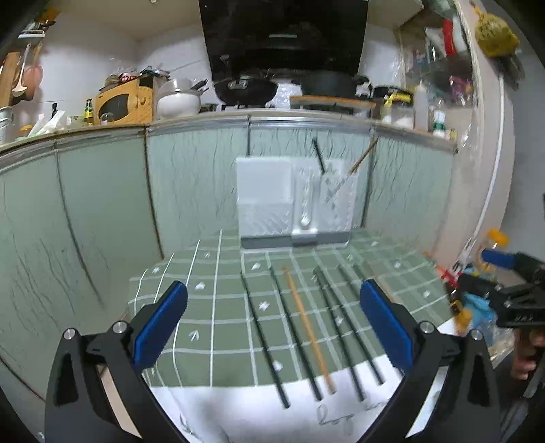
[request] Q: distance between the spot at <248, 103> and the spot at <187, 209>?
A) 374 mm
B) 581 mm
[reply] B)
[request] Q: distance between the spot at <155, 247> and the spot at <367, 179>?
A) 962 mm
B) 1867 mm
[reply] A)
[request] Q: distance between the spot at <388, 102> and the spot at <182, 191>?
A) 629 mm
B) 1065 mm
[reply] B)
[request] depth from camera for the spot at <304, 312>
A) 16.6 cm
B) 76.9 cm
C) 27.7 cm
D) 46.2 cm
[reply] C)
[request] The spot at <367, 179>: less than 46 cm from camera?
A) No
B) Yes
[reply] A)
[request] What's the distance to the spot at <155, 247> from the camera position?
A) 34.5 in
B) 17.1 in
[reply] A)
